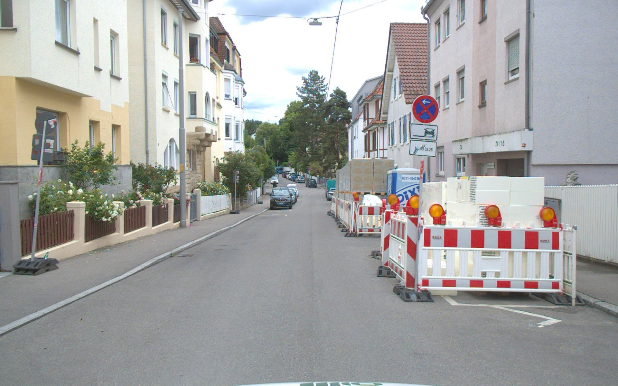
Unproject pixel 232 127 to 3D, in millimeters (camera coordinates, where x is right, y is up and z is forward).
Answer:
(-7108, 5155, 45048)

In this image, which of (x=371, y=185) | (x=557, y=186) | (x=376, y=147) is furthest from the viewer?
(x=376, y=147)

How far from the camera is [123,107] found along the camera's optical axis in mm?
20778

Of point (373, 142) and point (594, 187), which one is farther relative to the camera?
point (373, 142)

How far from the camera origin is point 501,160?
1664 cm

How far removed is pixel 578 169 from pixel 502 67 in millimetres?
3966

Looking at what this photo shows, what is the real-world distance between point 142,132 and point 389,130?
19.6 m

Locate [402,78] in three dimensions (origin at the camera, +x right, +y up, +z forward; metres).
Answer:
(5.26, 6.31, 30.89)

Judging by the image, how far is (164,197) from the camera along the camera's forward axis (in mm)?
22776

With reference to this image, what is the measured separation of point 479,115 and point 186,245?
427 inches

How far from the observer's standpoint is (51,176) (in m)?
14.8

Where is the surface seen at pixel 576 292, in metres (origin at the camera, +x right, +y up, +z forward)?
(3.74, -1.40, 7.41)

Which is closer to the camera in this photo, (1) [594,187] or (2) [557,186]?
(1) [594,187]

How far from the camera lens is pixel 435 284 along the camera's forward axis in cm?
760

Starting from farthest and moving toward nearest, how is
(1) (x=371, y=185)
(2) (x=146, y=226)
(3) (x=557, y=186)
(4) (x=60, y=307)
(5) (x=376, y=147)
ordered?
1. (5) (x=376, y=147)
2. (1) (x=371, y=185)
3. (2) (x=146, y=226)
4. (3) (x=557, y=186)
5. (4) (x=60, y=307)

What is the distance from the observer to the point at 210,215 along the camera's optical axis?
92.0 feet

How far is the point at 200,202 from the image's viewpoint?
2542 centimetres

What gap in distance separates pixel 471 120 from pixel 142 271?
13385 millimetres

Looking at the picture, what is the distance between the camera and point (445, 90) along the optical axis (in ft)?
76.2

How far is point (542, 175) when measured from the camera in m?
14.0

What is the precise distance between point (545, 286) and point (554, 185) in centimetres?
732

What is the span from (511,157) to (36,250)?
12682 mm

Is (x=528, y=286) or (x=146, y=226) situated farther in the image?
(x=146, y=226)
